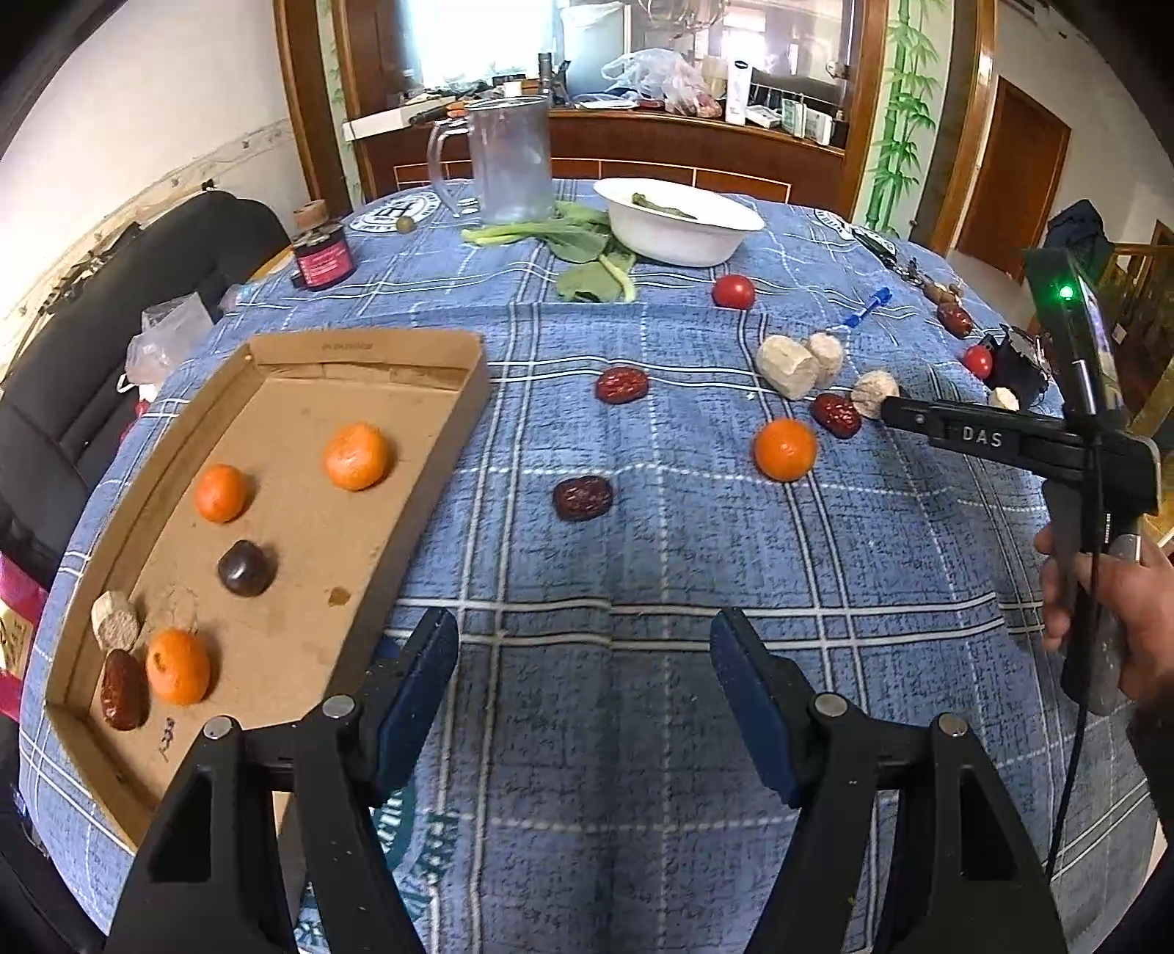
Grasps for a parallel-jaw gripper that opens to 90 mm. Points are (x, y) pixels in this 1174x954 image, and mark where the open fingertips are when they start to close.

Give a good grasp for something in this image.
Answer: [[318, 498], [407, 441]]

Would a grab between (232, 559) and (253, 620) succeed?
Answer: Yes

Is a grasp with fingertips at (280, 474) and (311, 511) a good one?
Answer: No

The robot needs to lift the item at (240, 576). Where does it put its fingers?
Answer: [[219, 598], [276, 539]]

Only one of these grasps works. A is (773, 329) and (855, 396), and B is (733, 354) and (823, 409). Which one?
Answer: B

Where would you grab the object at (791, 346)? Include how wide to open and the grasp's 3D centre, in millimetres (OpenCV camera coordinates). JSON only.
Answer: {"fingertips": [[749, 350], [816, 405]], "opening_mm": 58, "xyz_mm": [120, -72, 251]}

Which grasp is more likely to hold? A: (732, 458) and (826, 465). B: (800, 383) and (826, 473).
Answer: A

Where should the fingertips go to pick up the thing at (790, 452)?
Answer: [[735, 436], [825, 484]]

